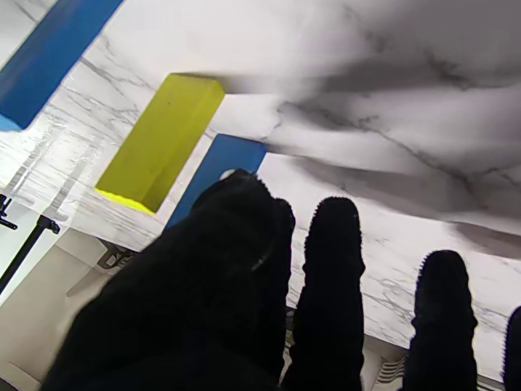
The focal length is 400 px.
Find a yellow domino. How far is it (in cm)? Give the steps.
Pixel: (145, 166)
Opposite edges: (122, 204), (202, 78)
Apparent size = √((202 - 122)² + (204 - 78)²) = 149 px
Real size ≈ 4.4 cm
Distance from the camera = focal length · real size / apparent size = 400 · 4.4 / 149 = 11.8 cm
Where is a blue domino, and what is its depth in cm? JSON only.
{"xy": [13, 99], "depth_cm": 8.4}
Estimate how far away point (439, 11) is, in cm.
7.0
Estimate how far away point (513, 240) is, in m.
0.136
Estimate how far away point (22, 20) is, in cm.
13.7
